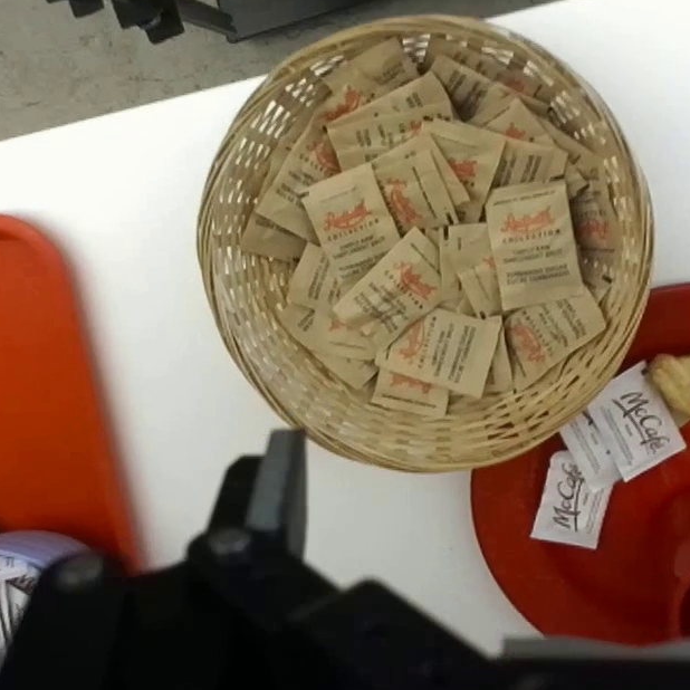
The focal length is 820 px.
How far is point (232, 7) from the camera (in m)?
1.232
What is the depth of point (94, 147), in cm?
49.5
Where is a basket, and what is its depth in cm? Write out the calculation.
Position in the image: (488, 429)
Edge pixels: (323, 40), (528, 448)
Apparent span = sqrt((528 - 323)^2 + (448 - 40)^2) = 457 px
True span ≈ 22.9 cm
Distance = focal length * true span / apparent span = 820 * 22.9 / 457 = 41.1 cm
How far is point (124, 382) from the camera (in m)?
0.542
